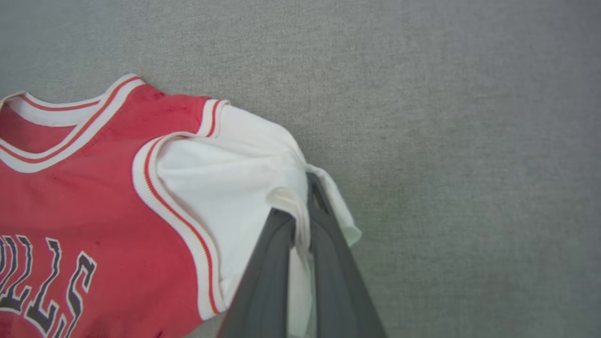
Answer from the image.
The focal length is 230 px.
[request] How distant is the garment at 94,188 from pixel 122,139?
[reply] 4.0 cm
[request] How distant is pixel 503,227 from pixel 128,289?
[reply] 22.6 cm
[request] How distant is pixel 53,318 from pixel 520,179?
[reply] 32.0 cm
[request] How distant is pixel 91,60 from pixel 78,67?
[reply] 1.6 cm
